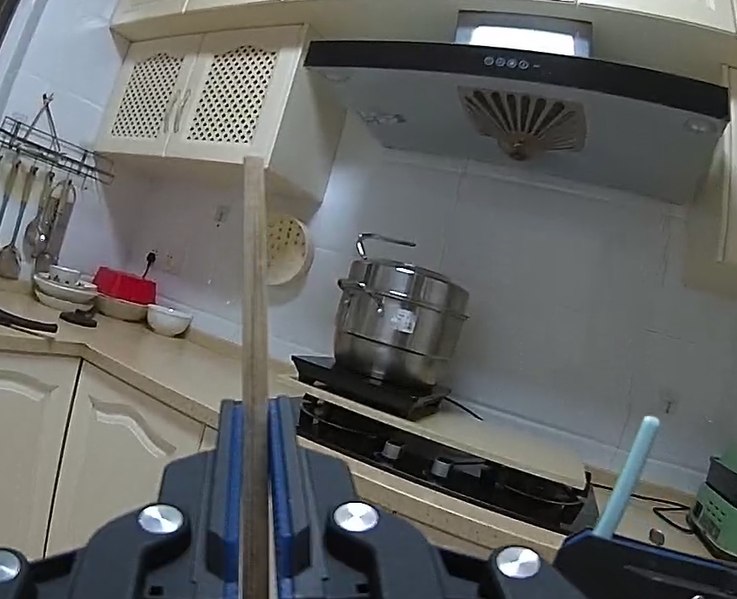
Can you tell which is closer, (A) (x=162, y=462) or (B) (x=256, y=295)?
(B) (x=256, y=295)

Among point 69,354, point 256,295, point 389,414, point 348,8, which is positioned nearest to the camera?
point 256,295

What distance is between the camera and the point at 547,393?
128.9 cm

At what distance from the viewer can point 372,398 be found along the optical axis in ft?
3.26

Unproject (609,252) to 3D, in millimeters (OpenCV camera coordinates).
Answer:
(639, -115, 1267)

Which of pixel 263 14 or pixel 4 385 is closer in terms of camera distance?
pixel 4 385

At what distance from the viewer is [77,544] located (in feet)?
3.43

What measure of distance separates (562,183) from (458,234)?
0.32 metres

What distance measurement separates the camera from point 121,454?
1019mm

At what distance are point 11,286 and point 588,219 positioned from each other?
168.1 centimetres

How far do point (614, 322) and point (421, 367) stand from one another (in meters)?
0.55

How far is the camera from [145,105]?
1487 millimetres

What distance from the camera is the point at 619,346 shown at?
4.039 feet

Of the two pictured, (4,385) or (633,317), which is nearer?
(4,385)

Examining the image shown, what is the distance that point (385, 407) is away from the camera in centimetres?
99.6

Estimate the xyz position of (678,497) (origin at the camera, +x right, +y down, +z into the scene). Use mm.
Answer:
(814, 486, 1092)

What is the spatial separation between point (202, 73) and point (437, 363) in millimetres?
1065

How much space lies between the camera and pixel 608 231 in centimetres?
127.2

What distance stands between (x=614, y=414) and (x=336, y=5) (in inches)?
48.29

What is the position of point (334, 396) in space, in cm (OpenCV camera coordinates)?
(-6.4, 18.7, 100.9)

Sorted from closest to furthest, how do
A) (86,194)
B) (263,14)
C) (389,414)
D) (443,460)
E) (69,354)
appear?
(443,460) → (389,414) → (69,354) → (263,14) → (86,194)

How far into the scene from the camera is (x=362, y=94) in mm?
1169

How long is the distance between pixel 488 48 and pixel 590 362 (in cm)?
78.9
